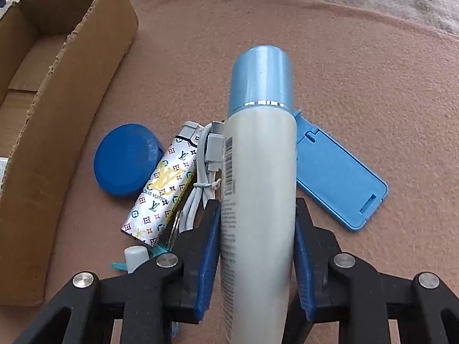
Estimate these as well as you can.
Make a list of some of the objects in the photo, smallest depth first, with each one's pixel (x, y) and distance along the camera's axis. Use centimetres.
1. white patterned lighter: [158, 203]; 14.5 cm
2. white charging cable: [209, 153]; 15.6 cm
3. blue round container: [125, 159]; 16.4 cm

